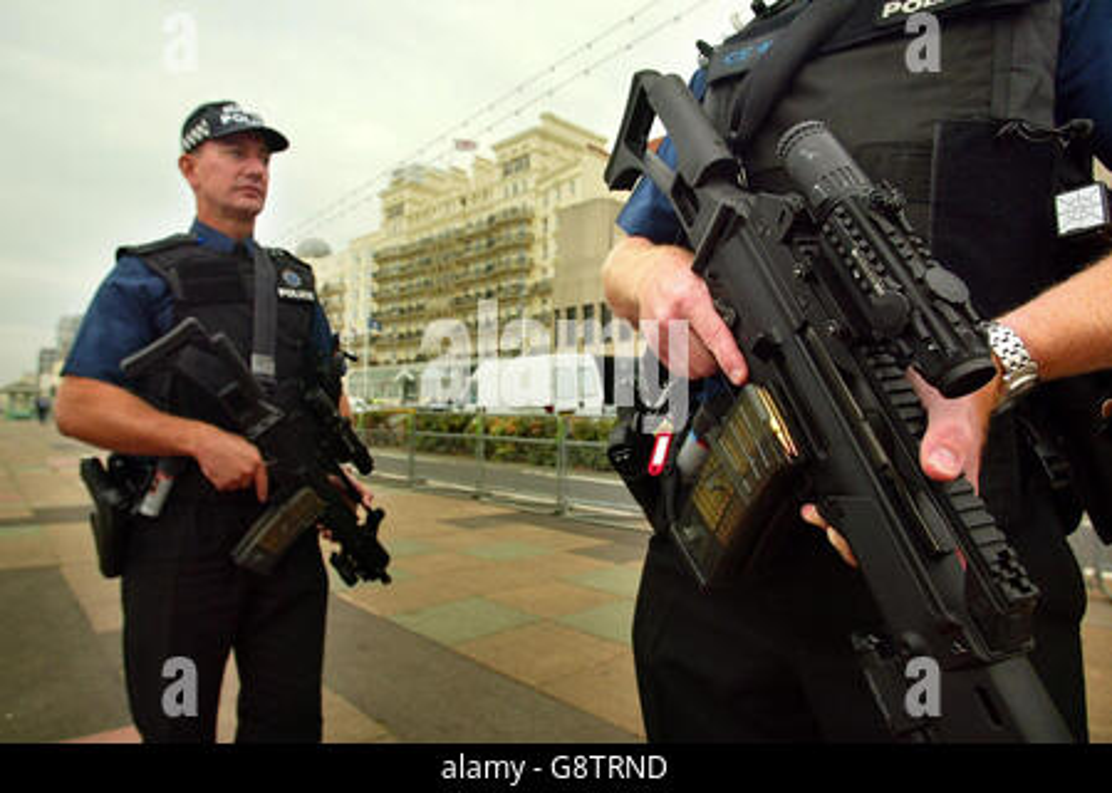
### what is distance of the black trousers @ column 813, row 623 to the camera
Answer in a sentence.
I'd estimate 83.2 cm.

### Does the police officer in black uniform @ column 206, row 454 measure wider than 100 cm across? Write 1 for yes and 0 for no.
0

### depth from camera for the black police cap
Tell me briefly.
Close to 148.9 cm.

